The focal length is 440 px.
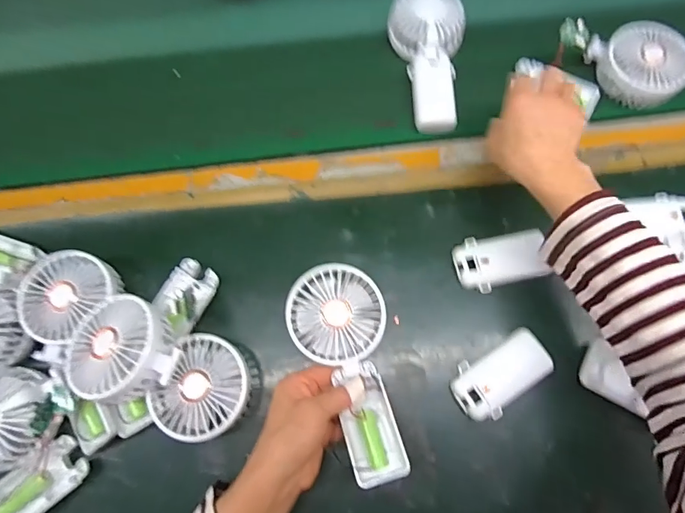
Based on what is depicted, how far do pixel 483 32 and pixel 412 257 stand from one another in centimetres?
32.1

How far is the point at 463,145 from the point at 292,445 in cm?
35.6

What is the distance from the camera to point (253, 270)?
452 millimetres

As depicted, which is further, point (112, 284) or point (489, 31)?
point (489, 31)

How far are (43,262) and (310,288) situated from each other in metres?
0.26

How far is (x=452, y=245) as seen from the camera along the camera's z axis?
0.45 meters

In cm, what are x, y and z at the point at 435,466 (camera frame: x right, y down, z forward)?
(8.4, 18.9, 40.2)

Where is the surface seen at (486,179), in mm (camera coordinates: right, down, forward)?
(155, -83, 470)

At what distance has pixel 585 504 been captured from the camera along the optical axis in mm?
388

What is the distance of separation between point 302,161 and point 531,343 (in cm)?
30.1

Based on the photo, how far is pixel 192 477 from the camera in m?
0.41

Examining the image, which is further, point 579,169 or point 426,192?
point 426,192

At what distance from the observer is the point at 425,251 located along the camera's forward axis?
1.486 ft

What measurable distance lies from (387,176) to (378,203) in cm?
3.2

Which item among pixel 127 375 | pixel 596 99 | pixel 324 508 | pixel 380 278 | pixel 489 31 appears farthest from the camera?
pixel 489 31

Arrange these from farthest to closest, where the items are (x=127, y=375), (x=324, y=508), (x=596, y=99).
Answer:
(x=596, y=99) > (x=324, y=508) > (x=127, y=375)

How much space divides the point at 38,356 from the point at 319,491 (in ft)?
0.96

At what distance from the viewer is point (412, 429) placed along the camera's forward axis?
0.41 m

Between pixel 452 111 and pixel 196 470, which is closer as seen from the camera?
pixel 196 470

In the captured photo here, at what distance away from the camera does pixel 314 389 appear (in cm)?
38.0

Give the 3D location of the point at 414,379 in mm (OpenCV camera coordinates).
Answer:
(68, 116, 420)

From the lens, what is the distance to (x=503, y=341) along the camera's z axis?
0.43 m

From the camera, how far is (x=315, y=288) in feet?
1.30
